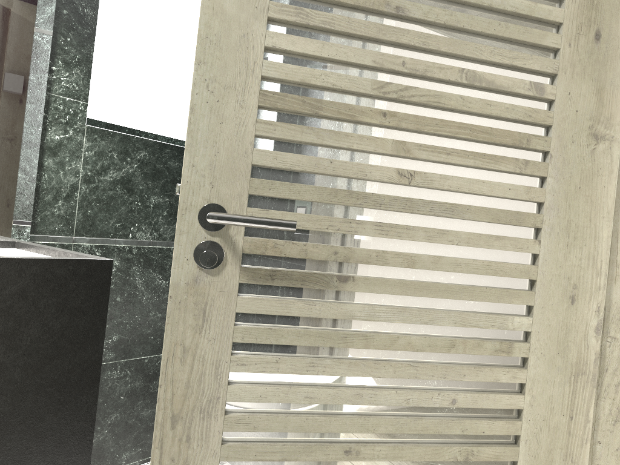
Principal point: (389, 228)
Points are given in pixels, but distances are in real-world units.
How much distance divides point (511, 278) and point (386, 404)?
1.45 ft

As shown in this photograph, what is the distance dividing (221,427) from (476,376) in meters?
0.60

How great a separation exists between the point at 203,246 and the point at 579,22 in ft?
3.53

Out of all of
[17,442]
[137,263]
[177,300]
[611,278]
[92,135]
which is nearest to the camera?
[177,300]

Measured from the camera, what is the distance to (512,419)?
134 cm

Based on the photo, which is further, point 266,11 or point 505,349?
point 505,349

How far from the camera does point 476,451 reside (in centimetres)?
131

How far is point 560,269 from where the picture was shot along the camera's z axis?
1.35m

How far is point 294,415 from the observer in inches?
47.6

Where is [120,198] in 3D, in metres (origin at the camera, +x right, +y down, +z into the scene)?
(-1.19, -0.13, 2.34)

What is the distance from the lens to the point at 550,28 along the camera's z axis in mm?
1359

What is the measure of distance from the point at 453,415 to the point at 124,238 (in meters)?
1.76

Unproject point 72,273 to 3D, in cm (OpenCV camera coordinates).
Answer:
(-96, 14, 159)

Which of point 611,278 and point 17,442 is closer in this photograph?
point 611,278

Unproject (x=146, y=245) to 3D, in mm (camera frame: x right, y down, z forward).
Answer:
(-1129, 79, 2461)

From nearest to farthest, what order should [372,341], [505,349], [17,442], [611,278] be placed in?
[372,341] < [505,349] < [611,278] < [17,442]

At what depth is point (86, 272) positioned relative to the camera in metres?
1.63

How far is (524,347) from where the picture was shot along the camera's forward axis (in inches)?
52.5

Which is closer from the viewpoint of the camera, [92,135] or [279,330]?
[279,330]

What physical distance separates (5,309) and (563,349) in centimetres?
151

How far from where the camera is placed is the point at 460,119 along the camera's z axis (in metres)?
1.30

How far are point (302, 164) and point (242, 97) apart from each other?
0.63 feet

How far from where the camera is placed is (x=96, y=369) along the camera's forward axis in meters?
1.68
